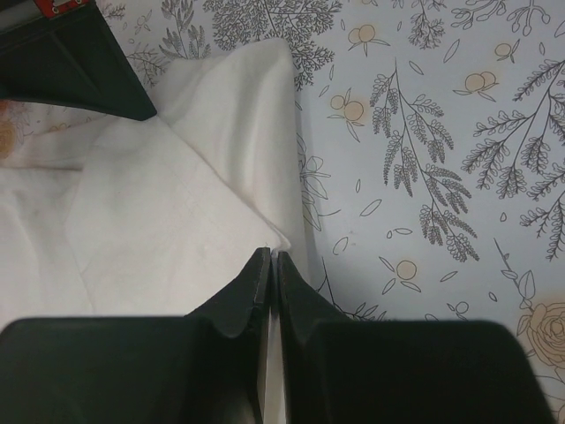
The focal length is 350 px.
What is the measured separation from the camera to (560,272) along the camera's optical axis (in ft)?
0.472

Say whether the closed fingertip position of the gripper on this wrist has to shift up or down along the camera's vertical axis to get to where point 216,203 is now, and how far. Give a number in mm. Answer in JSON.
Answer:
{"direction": "up", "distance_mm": 24}

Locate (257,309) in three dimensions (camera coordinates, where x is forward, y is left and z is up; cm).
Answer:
(9.0, 0.5, -2.5)

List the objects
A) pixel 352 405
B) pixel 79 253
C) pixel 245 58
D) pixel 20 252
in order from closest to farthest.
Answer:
1. pixel 352 405
2. pixel 245 58
3. pixel 79 253
4. pixel 20 252

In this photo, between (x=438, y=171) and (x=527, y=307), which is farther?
(x=438, y=171)

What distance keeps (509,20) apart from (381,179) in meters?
0.100

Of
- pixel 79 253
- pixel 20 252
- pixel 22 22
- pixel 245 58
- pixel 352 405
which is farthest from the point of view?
pixel 20 252

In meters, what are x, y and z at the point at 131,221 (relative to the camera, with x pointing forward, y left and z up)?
(0.209, 0.087, -0.004)

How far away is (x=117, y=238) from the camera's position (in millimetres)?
210

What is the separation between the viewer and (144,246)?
0.653 ft

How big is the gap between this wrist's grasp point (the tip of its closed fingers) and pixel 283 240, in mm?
12

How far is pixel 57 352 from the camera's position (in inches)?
1.26

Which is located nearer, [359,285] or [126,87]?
[359,285]

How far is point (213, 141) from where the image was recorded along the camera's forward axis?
18.8cm

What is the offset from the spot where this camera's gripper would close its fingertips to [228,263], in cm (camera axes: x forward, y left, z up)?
(1.7, 2.1, -0.5)

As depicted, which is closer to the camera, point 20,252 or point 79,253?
point 79,253

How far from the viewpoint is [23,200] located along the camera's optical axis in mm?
255

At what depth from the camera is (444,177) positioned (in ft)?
0.548

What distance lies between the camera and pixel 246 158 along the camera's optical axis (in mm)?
181

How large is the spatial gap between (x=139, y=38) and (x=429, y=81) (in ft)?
0.696

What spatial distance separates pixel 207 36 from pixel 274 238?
163mm

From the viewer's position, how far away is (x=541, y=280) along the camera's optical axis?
5.73 inches

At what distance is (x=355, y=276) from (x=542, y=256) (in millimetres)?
80

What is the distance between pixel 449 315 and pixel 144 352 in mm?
156

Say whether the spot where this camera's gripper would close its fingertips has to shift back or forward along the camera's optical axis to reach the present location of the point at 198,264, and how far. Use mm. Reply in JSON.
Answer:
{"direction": "forward", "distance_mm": 26}

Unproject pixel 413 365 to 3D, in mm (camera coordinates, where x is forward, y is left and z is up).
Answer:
(31, -13, -14)

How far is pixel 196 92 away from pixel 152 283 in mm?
110
